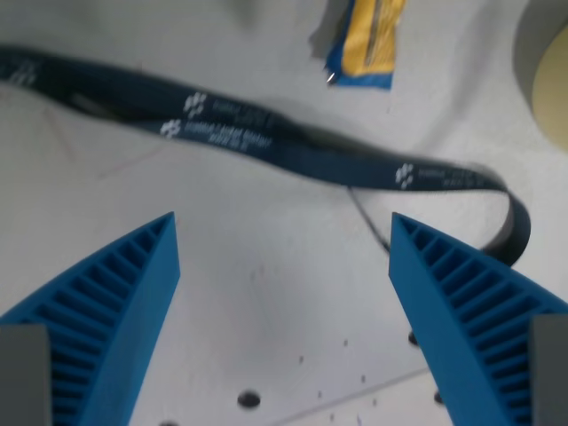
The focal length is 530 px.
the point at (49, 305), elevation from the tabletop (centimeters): 24
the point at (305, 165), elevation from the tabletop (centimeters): 2
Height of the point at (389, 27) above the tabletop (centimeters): 3
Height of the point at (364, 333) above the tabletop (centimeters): 0
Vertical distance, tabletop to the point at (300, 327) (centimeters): 0
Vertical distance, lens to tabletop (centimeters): 33
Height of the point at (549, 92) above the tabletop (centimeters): 2
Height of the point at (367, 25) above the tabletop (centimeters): 3
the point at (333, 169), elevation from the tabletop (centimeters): 2
